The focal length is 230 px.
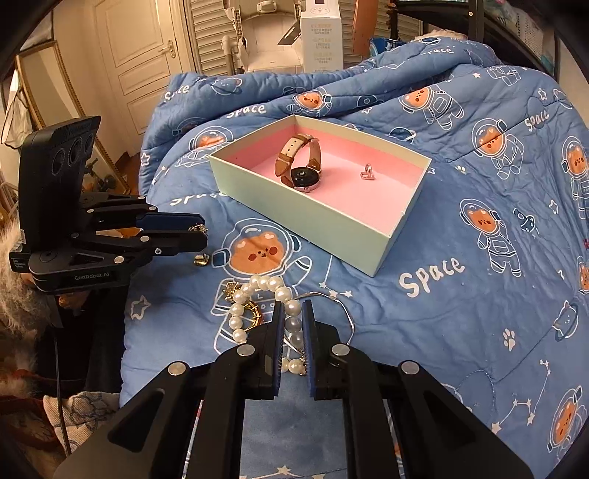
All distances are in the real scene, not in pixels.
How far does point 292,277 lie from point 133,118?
8.203 ft

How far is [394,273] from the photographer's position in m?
0.176

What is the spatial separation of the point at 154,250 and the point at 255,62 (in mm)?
1344

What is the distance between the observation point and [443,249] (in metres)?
0.185

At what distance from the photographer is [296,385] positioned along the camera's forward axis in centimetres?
12.6

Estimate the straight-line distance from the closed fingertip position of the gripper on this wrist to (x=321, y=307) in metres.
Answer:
0.038

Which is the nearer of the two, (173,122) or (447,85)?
(447,85)

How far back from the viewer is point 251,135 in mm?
248

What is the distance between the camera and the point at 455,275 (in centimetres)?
16.6

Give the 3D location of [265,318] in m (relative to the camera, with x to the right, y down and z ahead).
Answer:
(-0.021, 0.050, 0.158)

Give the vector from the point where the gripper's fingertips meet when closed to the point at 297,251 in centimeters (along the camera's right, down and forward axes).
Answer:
(0.1, -3.4, 6.2)

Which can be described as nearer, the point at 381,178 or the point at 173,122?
the point at 381,178

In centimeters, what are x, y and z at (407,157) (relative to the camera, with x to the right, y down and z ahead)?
(13.1, -10.5, 22.3)

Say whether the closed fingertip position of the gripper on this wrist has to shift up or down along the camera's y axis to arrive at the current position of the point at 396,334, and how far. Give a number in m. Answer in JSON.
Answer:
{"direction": "down", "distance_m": 0.026}

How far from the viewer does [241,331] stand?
14.3 cm

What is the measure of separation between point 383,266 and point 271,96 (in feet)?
1.217

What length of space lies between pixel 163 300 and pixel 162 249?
1.99 inches

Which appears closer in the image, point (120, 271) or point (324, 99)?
point (120, 271)

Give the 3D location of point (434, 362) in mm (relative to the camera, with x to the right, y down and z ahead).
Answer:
(102, 83, 126)

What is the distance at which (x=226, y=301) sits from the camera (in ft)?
0.546

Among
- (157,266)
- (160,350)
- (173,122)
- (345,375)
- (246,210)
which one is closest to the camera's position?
(345,375)

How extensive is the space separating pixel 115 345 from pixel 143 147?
38.5cm

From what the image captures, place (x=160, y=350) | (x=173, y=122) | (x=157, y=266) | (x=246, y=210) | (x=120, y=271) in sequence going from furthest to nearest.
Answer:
(x=173, y=122), (x=246, y=210), (x=157, y=266), (x=160, y=350), (x=120, y=271)

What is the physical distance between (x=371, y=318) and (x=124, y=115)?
8.582 ft

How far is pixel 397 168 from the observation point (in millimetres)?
242

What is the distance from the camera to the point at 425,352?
131 mm

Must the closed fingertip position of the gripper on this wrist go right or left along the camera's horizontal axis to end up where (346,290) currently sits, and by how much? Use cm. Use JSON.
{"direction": "right", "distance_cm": 3.9}
